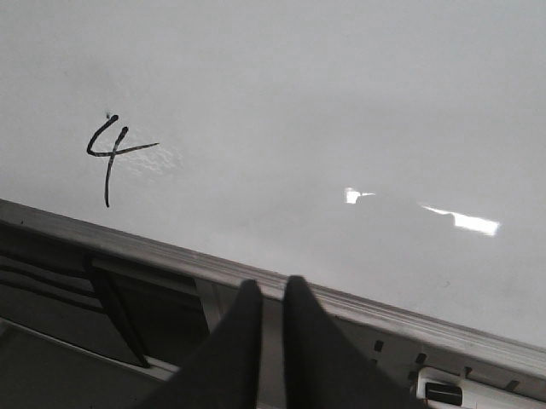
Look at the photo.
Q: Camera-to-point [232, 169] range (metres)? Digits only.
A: 0.32
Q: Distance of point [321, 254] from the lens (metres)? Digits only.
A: 0.31
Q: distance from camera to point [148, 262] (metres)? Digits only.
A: 0.34
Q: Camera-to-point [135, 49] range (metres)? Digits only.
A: 0.33
